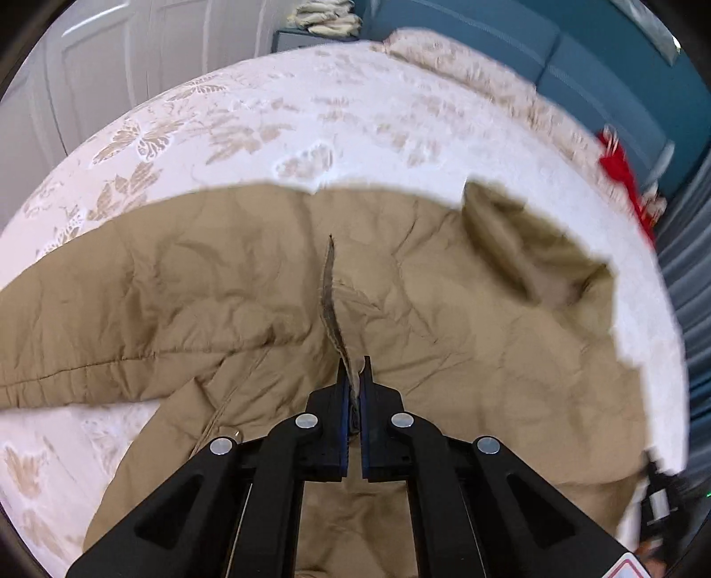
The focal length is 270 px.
Guess how far the spot at pixel (493, 289) is from the lens.
Options: 0.335 metres | 0.222 metres
Answer: 0.222 metres
What is the depth value of the spot at pixel (254, 192)?
Options: 0.209 metres | 0.101 metres | 0.432 metres
Answer: 0.209 metres
So how far away from us is the spot at pixel (289, 77) in this picture?
Options: 0.622 metres | 0.901 metres | 0.430 metres | 1.305 metres
Answer: 0.430 metres
Estimate depth: the spot at pixel (516, 155).
Options: 0.513 metres | 0.343 metres | 1.145 metres | 0.766 metres
Answer: 0.513 metres
